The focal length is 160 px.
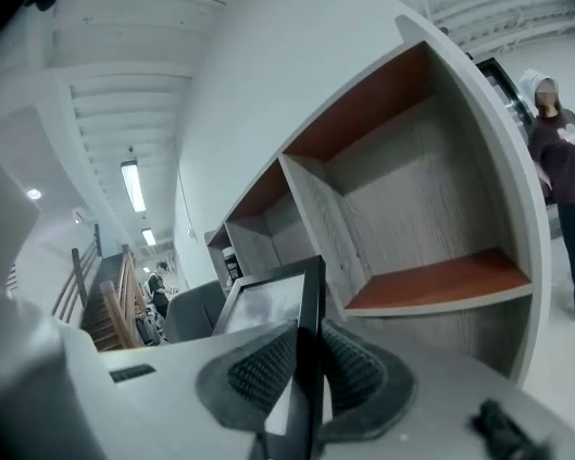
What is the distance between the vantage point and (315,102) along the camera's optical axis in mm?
315

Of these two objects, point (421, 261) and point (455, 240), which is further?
point (421, 261)

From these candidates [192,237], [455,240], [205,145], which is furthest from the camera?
[192,237]

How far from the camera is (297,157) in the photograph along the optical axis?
0.270 m

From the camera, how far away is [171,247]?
149.76 inches

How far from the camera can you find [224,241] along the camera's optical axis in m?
0.704

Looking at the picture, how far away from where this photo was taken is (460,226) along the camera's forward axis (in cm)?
16.5

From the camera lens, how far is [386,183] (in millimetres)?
243

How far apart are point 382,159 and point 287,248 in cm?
35.0

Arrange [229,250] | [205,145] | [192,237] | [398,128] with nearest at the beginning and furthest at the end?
[398,128] → [229,250] → [205,145] → [192,237]

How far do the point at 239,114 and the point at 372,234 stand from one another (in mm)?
632

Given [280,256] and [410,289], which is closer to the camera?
[410,289]

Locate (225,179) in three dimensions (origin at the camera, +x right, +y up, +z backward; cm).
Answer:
(-29.1, 23.3, -74.1)

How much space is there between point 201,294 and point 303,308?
30.83 inches

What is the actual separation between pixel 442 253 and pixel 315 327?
0.252 meters

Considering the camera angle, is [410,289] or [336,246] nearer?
[410,289]

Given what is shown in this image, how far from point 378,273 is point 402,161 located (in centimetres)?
21.4

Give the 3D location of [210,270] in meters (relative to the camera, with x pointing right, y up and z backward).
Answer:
(-0.719, -0.361, -1.440)

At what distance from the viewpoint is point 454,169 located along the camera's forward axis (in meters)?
0.156

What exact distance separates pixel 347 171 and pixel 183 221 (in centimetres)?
230.1

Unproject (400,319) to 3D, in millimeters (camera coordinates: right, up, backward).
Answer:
(229, -185, -257)

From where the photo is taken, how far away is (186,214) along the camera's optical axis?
1.757 meters

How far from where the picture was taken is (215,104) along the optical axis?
2.340 ft
